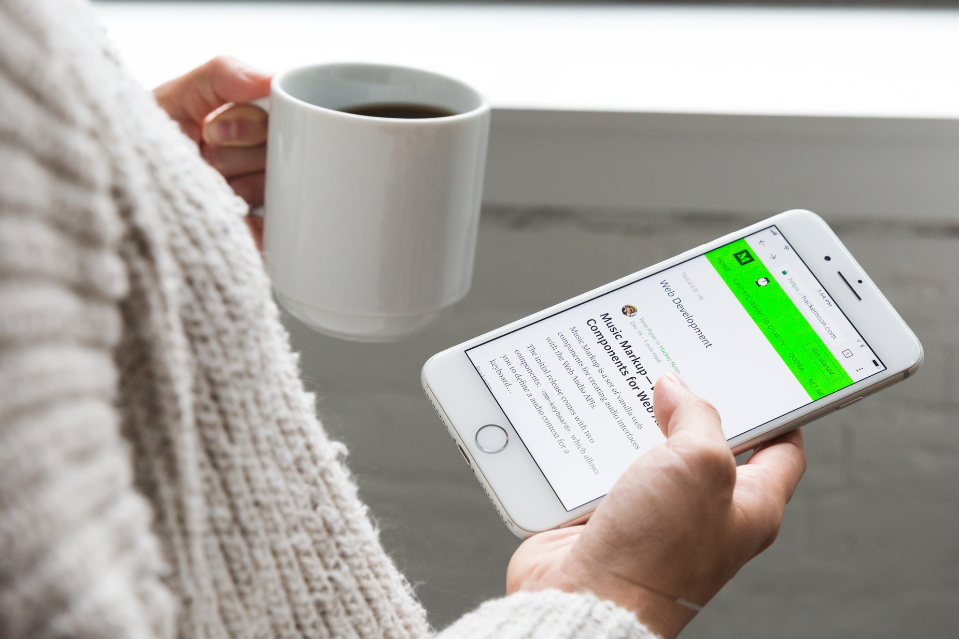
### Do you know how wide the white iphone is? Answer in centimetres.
7.2 cm

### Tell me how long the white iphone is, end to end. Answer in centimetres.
16.0 cm

